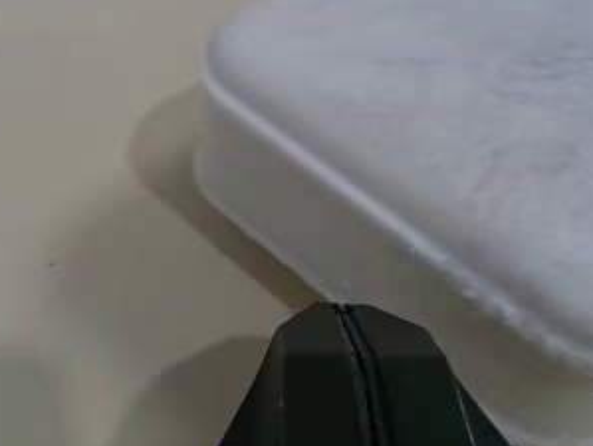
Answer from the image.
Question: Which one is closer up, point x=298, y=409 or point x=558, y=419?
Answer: Point x=298, y=409.

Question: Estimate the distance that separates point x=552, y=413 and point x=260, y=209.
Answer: 4.7 cm.

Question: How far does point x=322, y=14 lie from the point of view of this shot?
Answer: 11.5 cm.

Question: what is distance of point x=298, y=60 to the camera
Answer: 10.8 cm.

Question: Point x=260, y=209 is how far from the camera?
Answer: 11.2 cm.

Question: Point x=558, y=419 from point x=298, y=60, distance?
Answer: 5.8 cm.

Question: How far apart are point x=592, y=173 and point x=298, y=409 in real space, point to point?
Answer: 5.2 cm.

